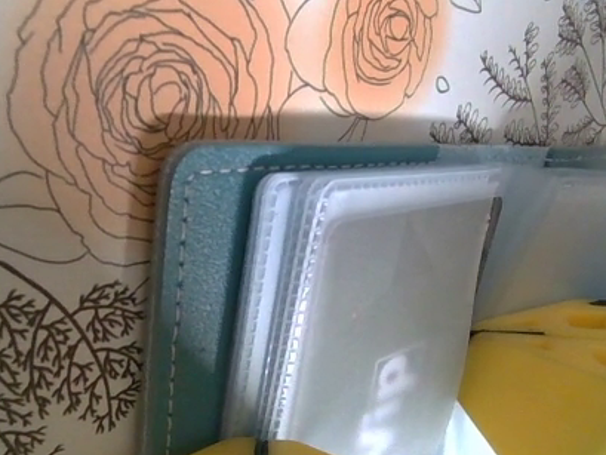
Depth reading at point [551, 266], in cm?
14.3
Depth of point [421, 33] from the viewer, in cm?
10.3
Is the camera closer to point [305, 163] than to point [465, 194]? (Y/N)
Y
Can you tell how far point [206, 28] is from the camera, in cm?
7.3
